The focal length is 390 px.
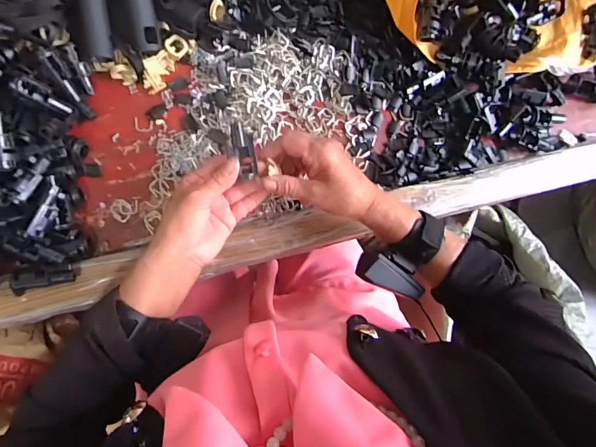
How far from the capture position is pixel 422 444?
0.215 metres

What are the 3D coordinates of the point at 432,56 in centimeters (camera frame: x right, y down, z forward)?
(16.8, -20.9, 48.5)

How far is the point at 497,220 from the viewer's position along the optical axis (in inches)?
27.25

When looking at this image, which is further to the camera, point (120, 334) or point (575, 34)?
point (575, 34)

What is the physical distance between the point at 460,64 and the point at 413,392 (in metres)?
0.399

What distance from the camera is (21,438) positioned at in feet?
0.979

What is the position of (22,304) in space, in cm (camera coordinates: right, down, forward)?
(-27.7, 8.1, 39.8)

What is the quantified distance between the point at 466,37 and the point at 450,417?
0.420 m

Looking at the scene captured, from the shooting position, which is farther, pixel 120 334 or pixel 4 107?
pixel 4 107

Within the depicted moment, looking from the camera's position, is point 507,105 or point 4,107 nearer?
point 4,107

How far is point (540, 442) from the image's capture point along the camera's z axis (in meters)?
0.208

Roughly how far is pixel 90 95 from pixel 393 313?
1.543ft

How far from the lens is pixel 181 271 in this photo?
13.96 inches

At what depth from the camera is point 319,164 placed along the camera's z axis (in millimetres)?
362

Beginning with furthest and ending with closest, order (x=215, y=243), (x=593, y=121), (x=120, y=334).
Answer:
1. (x=593, y=121)
2. (x=215, y=243)
3. (x=120, y=334)

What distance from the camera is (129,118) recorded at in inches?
17.63

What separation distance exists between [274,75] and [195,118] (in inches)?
4.19

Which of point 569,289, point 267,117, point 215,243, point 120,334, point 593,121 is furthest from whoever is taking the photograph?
point 569,289

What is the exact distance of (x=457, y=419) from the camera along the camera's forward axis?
22.7 cm

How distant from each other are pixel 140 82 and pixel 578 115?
0.567 metres

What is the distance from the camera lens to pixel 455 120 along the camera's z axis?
1.610ft

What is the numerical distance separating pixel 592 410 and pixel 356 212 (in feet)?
0.720

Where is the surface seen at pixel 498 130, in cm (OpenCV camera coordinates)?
(25.4, -11.8, 49.2)
